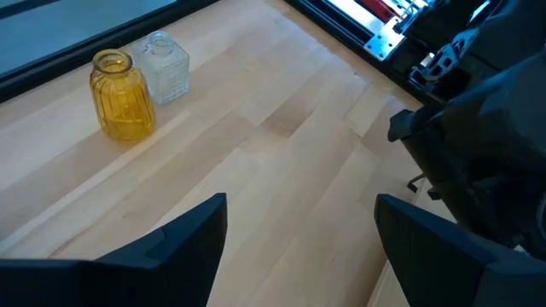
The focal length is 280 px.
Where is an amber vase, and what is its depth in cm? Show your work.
Position in the image: (124, 106)
Edge pixels: (94, 101), (146, 88)
Span in the image = sqrt((146 - 94)^2 + (101 - 88)^2) = 54 px
Actual span: about 5.7 cm
Distance = focal length * actual span / span in the image = 280 * 5.7 / 54 = 29.6 cm
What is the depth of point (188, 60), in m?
0.373
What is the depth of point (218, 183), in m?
0.368
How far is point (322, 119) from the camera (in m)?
0.477
